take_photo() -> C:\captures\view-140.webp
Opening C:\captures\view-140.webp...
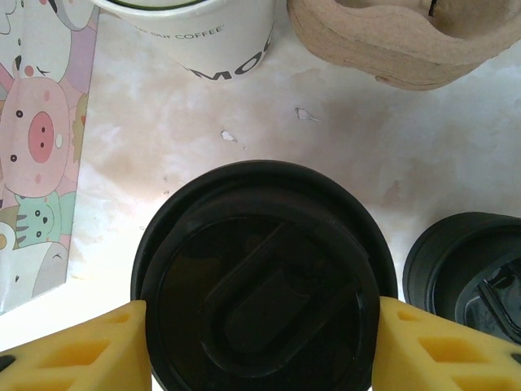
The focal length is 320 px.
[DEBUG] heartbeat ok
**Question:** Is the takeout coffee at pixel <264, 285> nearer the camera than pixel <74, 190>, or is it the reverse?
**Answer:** the takeout coffee at pixel <264, 285>

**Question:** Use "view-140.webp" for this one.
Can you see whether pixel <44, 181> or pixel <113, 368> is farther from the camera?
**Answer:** pixel <44, 181>

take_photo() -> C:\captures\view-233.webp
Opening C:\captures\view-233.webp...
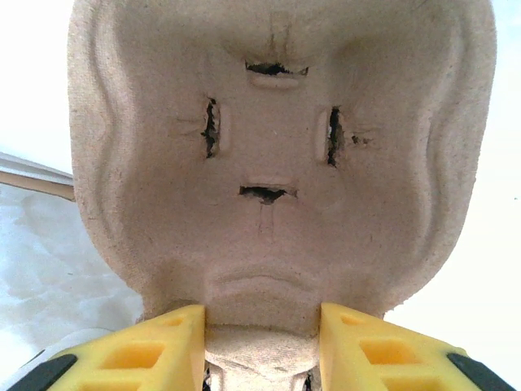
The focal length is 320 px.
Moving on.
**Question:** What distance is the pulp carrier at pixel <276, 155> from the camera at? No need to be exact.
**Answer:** 118 millimetres

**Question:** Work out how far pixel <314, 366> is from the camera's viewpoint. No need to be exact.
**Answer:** 98 millimetres

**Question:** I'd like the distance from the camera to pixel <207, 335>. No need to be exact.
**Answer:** 92 millimetres

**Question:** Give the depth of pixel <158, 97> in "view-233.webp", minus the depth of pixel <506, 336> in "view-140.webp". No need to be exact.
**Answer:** -70 millimetres

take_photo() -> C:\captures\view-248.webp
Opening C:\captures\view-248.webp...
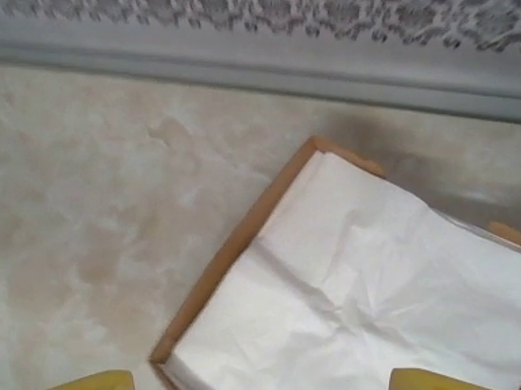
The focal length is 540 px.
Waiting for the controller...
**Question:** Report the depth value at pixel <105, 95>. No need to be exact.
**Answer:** 563 millimetres

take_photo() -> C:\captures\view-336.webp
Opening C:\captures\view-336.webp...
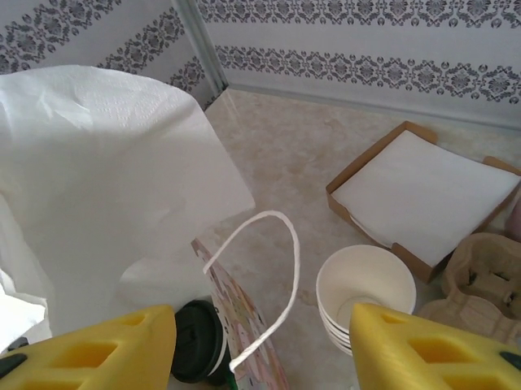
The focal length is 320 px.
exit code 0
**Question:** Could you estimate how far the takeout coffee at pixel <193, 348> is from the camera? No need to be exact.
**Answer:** 346 millimetres

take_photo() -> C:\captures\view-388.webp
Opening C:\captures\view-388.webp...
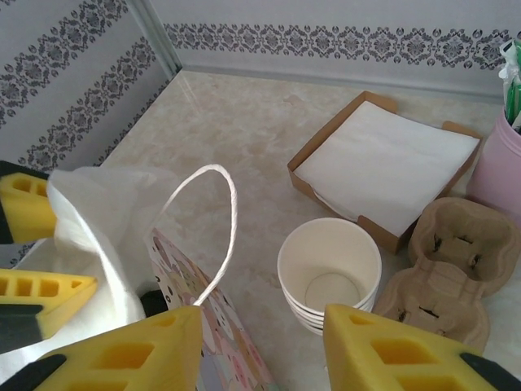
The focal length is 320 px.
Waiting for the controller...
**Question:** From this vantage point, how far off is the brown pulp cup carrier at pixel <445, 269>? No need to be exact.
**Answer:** 358 millimetres

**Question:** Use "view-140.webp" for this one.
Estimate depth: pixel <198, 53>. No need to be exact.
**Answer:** 146 millimetres

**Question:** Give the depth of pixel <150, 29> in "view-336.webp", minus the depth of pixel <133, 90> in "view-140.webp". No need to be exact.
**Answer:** 546 millimetres

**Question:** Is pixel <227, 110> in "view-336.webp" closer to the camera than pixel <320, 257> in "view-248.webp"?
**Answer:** no

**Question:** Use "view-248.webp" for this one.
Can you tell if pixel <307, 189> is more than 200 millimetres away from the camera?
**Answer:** yes

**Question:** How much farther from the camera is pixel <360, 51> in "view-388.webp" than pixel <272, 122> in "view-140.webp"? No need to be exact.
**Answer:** 419 millimetres

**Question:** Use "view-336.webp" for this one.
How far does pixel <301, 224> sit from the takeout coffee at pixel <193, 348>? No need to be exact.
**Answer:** 300 millimetres

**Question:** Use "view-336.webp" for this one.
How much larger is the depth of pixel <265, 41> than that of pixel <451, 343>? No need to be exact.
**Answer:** 701 millimetres

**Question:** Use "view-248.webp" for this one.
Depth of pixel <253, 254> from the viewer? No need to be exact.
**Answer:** 390 millimetres

